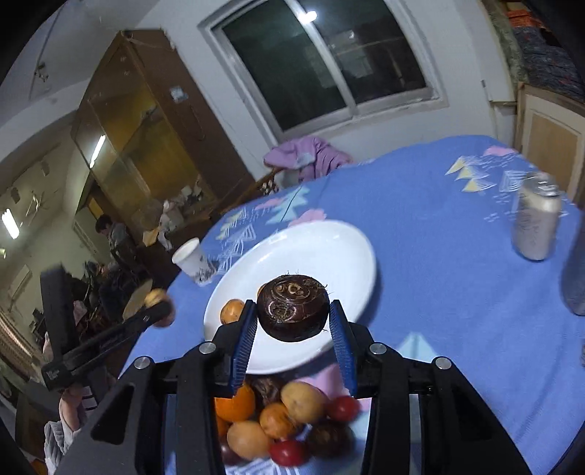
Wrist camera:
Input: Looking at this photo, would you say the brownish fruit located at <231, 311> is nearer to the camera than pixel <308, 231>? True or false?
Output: true
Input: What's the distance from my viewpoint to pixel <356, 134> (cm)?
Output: approx. 116.5 cm
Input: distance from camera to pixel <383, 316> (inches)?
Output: approx. 8.8 in
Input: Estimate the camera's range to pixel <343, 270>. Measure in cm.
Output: approx. 29.3 cm
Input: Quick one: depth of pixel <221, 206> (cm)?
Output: approx. 120.7 cm
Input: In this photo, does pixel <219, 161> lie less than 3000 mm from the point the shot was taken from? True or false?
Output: true
